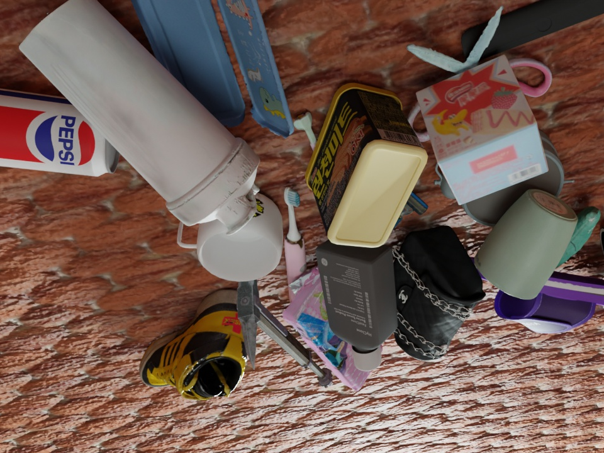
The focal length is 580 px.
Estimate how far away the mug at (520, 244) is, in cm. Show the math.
Opposite edges: (557, 197), (497, 288)
Actual span ≈ 12.4 cm
Span in pixels = sqrt((557 - 497)^2 + (288 - 197)^2) = 109 px
Depth = focal length * actual span / span in pixels = 580 * 12.4 / 109 = 66.0 cm
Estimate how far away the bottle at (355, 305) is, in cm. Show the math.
Opposite edges: (353, 246), (362, 371)
Actual span ≈ 15.4 cm
Span in pixels = sqrt((362 - 353)^2 + (371 - 246)^2) = 125 px
Depth = focal length * actual span / span in pixels = 580 * 15.4 / 125 = 71.5 cm
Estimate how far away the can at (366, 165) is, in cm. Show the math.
Opposite edges: (392, 92), (333, 243)
Actual span ≈ 16.2 cm
Span in pixels = sqrt((392 - 333)^2 + (243 - 92)^2) = 162 px
Depth = focal length * actual span / span in pixels = 580 * 16.2 / 162 = 58.0 cm
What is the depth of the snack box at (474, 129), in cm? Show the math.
Opposite edges: (460, 72), (508, 187)
Actual span ≈ 11.9 cm
Span in pixels = sqrt((508 - 460)^2 + (187 - 72)^2) = 125 px
Depth = focal length * actual span / span in pixels = 580 * 11.9 / 125 = 55.2 cm
